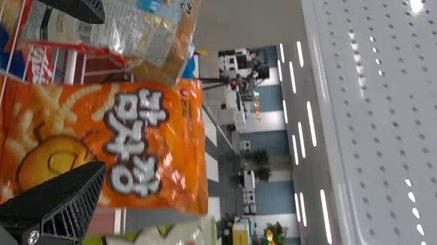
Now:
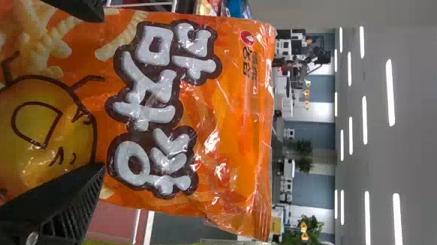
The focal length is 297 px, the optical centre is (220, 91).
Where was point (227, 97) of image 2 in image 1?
[174, 132]
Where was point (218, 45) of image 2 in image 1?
[165, 101]
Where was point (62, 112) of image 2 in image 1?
[77, 154]
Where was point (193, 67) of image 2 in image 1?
[152, 117]
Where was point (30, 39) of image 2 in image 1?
[49, 113]
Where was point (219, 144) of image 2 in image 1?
[172, 161]
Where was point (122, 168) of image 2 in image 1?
[116, 184]
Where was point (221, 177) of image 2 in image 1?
[175, 180]
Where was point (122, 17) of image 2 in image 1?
[104, 91]
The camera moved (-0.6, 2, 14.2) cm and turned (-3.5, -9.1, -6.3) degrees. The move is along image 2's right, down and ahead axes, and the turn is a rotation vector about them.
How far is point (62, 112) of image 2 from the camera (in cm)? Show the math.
Match in image 1: (77, 154)
Lens distortion: small
With the camera's turn undone = (77, 154) rotated by (3.5, 9.1, 6.3) degrees = (128, 120)
Disparity in x = 128 - 62 = 66 px
Pixels from centre = 128 - 220 = -92 px
Depth = (focal length * move right - pixels from centre * move ahead) / disparity = (297 * (-0.6) - (-92) * 14.2) / 66 = (-178.2 - (-1306.4)) / 66 = 1128.2 / 66 = 17.1 cm
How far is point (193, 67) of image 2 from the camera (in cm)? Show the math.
Match in image 1: (152, 117)
Lens distortion: small
With the camera's turn undone = (152, 117) rotated by (3.5, 9.1, 6.3) degrees = (199, 94)
Disparity in y = 94 - 67 = 27 px
Pixels from centre = 94 - 91 = 3 px
Depth = (focal length * move down - pixels from centre * move ahead) / disparity = (297 * 2 - 3 * 14.2) / 27 = (594 - 42.6) / 27 = 551.4 / 27 = 20.4 cm
